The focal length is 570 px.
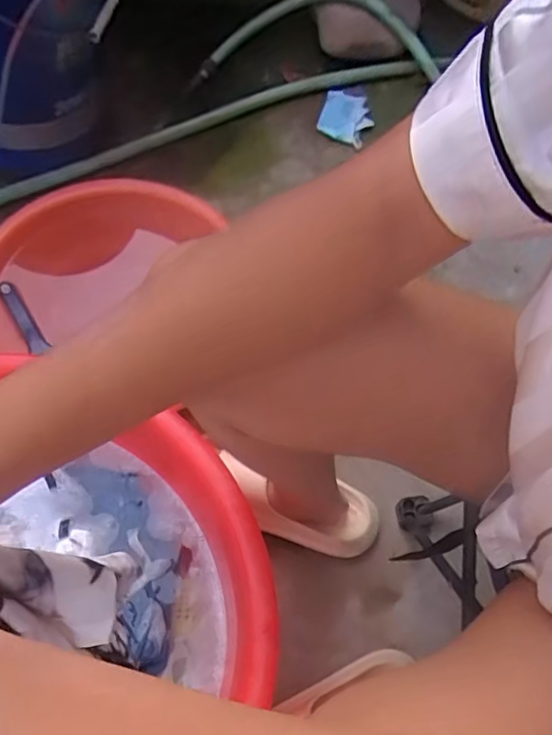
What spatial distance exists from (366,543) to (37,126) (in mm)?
765

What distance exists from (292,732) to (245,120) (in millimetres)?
1032

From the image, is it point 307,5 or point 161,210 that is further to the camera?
point 307,5

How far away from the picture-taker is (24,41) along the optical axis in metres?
0.830

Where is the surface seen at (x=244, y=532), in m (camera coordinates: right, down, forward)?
(-0.031, 0.165, 0.513)

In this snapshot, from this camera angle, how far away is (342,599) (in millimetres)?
664

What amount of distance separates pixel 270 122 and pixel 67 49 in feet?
1.096

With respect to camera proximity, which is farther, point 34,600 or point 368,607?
point 368,607

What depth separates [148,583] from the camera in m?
0.572

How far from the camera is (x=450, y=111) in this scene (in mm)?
266

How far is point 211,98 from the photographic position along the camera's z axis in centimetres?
114.5

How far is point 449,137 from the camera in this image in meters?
0.265

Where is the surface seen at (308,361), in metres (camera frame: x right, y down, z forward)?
(0.015, 0.006, 0.310)

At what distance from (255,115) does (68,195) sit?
0.388 meters

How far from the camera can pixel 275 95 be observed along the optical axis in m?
1.108

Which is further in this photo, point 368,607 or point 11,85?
point 11,85

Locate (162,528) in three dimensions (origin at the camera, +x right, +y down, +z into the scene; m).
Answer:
(-0.129, 0.191, 0.608)

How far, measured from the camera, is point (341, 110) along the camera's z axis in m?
1.099

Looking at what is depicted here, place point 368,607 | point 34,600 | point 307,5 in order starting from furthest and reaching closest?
point 307,5, point 368,607, point 34,600

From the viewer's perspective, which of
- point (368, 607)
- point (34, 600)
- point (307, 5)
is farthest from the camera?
point (307, 5)

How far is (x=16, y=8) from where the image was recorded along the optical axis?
0.808 metres

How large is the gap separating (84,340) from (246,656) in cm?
38.1

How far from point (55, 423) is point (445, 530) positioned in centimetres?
61.1
